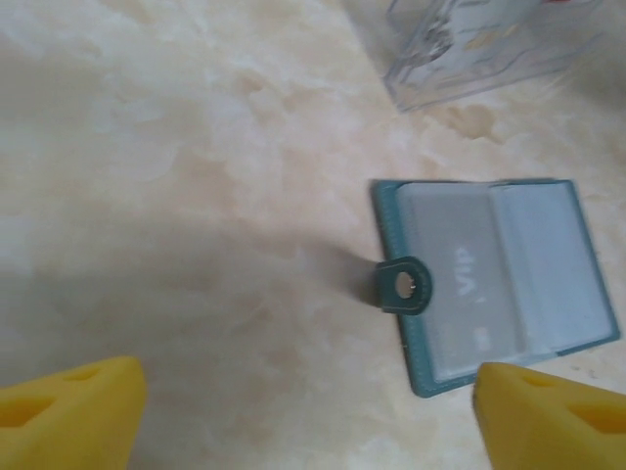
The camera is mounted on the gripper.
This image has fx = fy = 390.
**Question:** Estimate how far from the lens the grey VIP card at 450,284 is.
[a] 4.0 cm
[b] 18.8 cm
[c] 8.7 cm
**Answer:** b

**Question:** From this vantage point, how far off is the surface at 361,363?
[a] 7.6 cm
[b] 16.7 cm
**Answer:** b

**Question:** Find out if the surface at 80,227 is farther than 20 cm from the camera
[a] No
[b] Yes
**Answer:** a

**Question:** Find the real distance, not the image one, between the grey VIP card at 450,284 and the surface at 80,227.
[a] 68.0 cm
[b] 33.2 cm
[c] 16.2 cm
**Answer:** c

